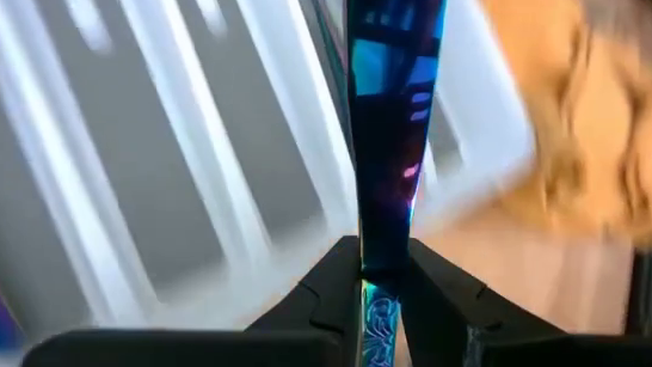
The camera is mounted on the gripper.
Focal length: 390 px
1. Estimate depth: pixel (44, 37). Give it in millimeters.
169 mm
2. At what distance from the camera does the glossy blue utensil at (394, 112) appear (millimeters)?
67 mm
3. Find the distance between pixel (640, 246) and the camera. Give it in millimeters.
357 mm
4. Range to pixel (40, 281) (millimeters)?
150 mm
5. Let me check the distance from the glossy blue utensil at (394, 112) to pixel (86, 206). Give it in millimeters.
148 mm
